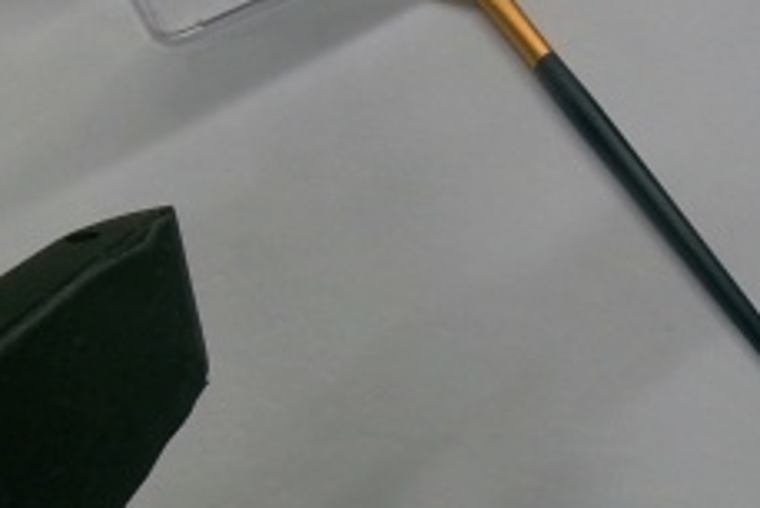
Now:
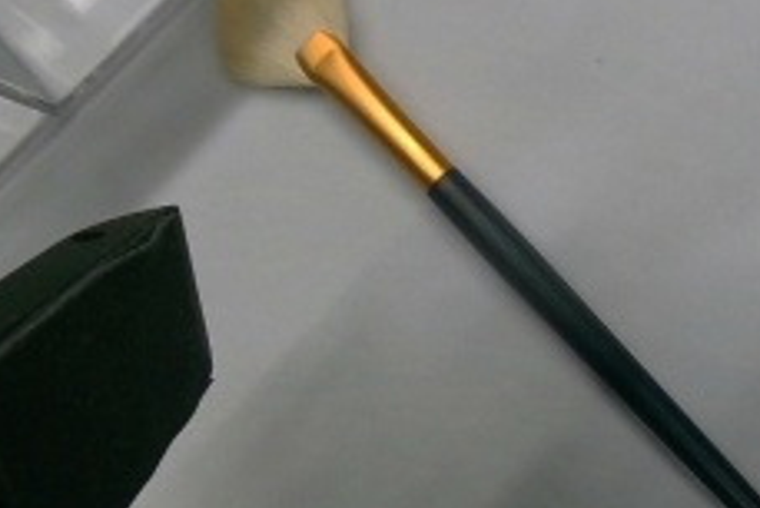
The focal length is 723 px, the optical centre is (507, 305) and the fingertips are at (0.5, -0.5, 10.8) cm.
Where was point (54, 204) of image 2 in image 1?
[275, 38]
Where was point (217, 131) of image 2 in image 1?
[401, 14]
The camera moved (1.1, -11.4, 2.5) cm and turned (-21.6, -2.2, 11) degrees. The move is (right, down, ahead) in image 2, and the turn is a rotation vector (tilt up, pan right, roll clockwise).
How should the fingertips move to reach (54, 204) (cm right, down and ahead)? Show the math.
Match in image 1: (275, 38)
Lens distortion: small
With the camera's turn undone = (275, 38) rotated by (21.6, 2.2, -11) degrees = (167, -268)
Parallax in y = -268 - 204 = -472 px
Pixels from centre = -268 - 305 = -573 px
Depth = (focal length × move down - pixels from centre × move ahead) / parallax = (723 × (-11.4) - (-573) × 2.5) / (-472) = (-8242.2 - (-1432.5)) / (-472) = -6809.7 / (-472) = 14.4 cm
Right of the camera = (x - centre x) × depth / focal length = (54 - 507) × 14.4 / 723 = -9.0 cm
Down from the camera = (y - centre y) × depth / focal length = (204 - 305) × 14.4 / 723 = -2.0 cm
Offset = (right, down, depth) - fingertips = (-9.0, -2.0, 14.4) - (0.5, -0.5, 10.8) = (-9.5, -1.5, 3.6) cm
Is that point where the fingertips would close? no
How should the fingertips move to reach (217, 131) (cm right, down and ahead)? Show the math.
Match in image 1: (401, 14)
Lens distortion: small
With the camera's turn undone = (401, 14) rotated by (21.6, 2.2, -11) degrees = (307, -341)
Parallax in y = -341 - 131 = -472 px
Pixels from centre = -341 - 305 = -646 px
Depth = (focal length × move down - pixels from centre × move ahead) / parallax = (723 × (-11.4) - (-646) × 2.5) / (-472) = (-8242.2 - (-1615)) / (-472) = -6627.2 / (-472) = 14.0 cm
Right of the camera = (x - centre x) × depth / focal length = (217 - 507) × 14.0 / 723 = -5.6 cm
Down from the camera = (y - centre y) × depth / focal length = (131 - 305) × 14.0 / 723 = -3.4 cm
Offset = (right, down, depth) - fingertips = (-5.6, -3.4, 14.0) - (0.5, -0.5, 10.8) = (-6.1, -2.9, 3.2) cm
Is that point where the fingertips would close? no
